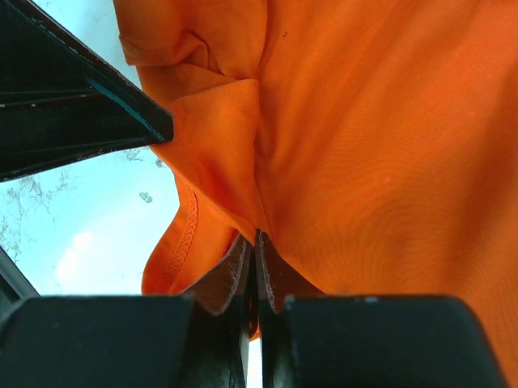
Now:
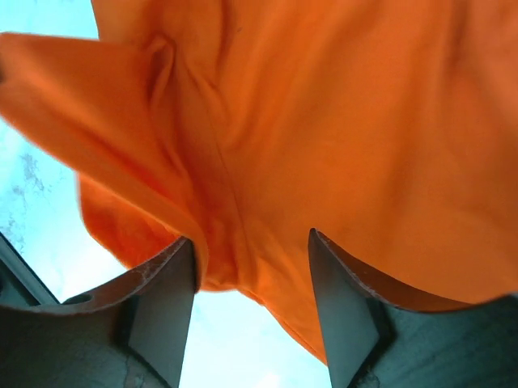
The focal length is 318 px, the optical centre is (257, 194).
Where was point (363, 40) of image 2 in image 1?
[441, 62]
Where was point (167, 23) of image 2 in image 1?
[198, 19]
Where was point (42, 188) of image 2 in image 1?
[40, 193]
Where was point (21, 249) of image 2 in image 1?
[15, 257]
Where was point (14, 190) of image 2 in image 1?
[9, 192]
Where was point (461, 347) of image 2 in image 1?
on the gripper
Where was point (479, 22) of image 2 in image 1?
out of view
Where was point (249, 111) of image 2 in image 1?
[290, 132]
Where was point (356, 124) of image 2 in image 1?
[420, 162]
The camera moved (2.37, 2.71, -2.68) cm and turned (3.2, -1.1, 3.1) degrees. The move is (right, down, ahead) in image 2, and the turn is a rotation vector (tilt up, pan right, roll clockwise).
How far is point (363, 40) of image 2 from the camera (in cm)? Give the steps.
Same point in image 1: (441, 62)
Lens distortion: small
Without the rotation = (441, 62) rotated by (-3.2, 1.1, -3.1) degrees = (438, 71)
Disparity in x = 438 - 363 = 75 px
Pixels from centre = 438 - 257 = 181 px
Depth = (focal length · move right - pixels from centre · move ahead) / disparity = (318 · 2.37 - 181 · (-2.68)) / 75 = (753.66 - (-485.08)) / 75 = 1238.74 / 75 = 16.5 cm
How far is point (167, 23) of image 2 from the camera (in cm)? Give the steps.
Same point in image 1: (198, 19)
Lens distortion: small
Without the rotation = (198, 19) rotated by (-3.2, 1.1, -3.1) degrees = (197, 45)
Disparity in x = 197 - 167 = 30 px
Pixels from centre = 197 - 257 = -60 px
Depth = (focal length · move right - pixels from centre · move ahead) / disparity = (318 · 2.37 - (-60) · (-2.68)) / 30 = (753.66 - 160.8) / 30 = 592.86 / 30 = 19.8 cm
